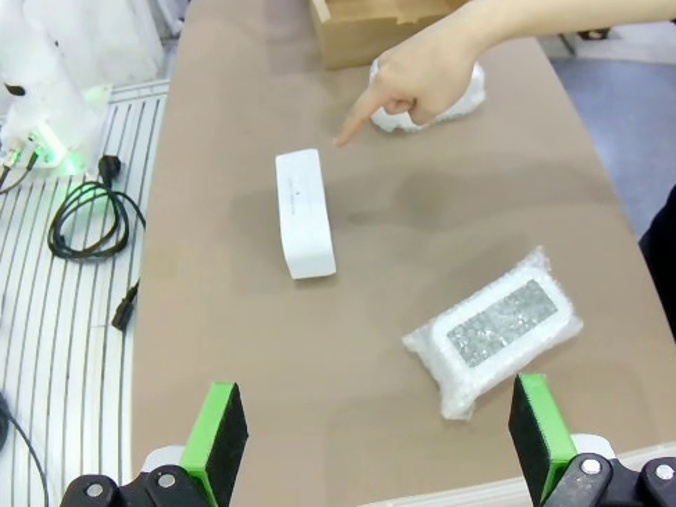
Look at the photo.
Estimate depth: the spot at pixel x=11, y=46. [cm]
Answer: Its depth is about 61.9 cm.
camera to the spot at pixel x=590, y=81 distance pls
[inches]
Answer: I'd say 78.7 in.
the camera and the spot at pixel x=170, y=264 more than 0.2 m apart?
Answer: Yes.
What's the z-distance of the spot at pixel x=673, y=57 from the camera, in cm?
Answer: Around 212.6 cm.
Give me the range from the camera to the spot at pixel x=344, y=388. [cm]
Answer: That's 48.3 cm.
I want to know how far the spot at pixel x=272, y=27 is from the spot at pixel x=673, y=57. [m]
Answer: Estimated: 2.406 m.
